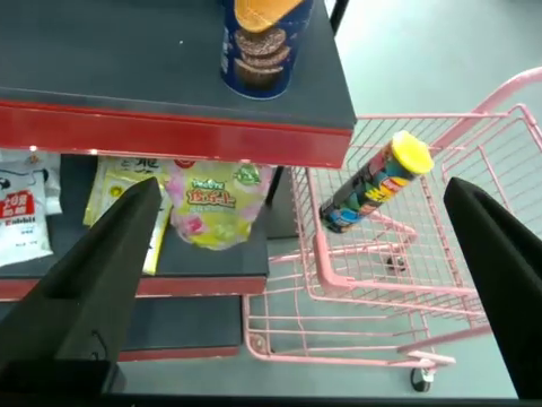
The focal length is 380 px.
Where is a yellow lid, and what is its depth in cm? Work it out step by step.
Pixel: (410, 148)
Edges: (392, 140), (432, 167)
Size in the image = √((432 - 392)² + (167 - 140)²) = 48 px
Actual size ≈ 6.9 cm
Distance = focal length × actual size / size in the image = 380 × 6.9 / 48 = 54.6 cm
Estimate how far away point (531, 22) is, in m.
2.700
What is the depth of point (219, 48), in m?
0.361
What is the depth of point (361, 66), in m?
2.040
